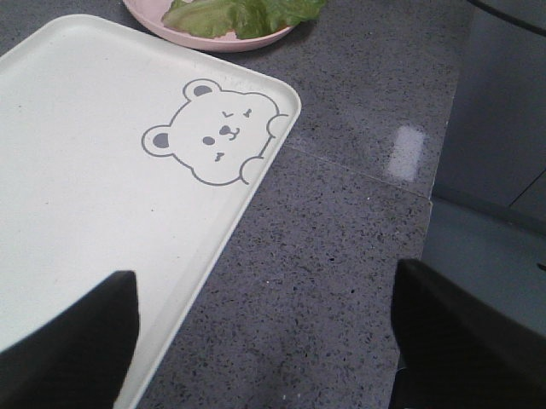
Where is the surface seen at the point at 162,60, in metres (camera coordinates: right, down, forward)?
(-0.098, -0.123, 0.415)

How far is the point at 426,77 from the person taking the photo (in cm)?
43.2

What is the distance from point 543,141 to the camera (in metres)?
1.036

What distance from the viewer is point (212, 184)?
331 mm

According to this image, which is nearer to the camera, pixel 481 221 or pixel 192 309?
pixel 192 309

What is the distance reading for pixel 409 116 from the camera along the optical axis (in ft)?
1.300

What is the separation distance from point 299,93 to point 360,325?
0.224m

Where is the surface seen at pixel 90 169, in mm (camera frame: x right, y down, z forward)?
(-135, -13, 332)

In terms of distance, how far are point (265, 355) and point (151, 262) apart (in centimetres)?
9.8

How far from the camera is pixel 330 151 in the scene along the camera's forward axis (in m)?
0.364

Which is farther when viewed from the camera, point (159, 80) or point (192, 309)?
point (159, 80)

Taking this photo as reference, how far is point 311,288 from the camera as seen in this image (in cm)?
29.0

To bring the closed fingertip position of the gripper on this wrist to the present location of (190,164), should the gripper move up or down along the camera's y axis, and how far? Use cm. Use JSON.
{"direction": "up", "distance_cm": 4.8}

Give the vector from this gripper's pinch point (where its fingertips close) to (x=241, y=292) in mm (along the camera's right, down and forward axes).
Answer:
(-15, 42, 164)

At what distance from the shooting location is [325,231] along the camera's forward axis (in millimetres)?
317

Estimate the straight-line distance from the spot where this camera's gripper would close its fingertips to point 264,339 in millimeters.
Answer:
162

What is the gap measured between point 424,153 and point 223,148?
0.175 m

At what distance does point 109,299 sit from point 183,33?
392mm

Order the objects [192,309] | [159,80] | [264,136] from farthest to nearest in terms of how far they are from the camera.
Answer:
[159,80], [264,136], [192,309]

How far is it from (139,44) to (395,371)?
0.365 m

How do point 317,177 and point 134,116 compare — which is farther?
point 134,116

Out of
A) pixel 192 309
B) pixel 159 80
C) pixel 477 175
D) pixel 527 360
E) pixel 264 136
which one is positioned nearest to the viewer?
pixel 527 360

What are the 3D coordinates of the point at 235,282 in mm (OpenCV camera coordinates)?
(-18, 66, 288)

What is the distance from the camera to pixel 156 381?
0.250 m

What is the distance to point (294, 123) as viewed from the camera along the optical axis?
367 millimetres

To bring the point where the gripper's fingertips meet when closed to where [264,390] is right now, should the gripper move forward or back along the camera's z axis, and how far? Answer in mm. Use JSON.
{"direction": "forward", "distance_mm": 131}

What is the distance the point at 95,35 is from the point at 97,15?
0.043 m
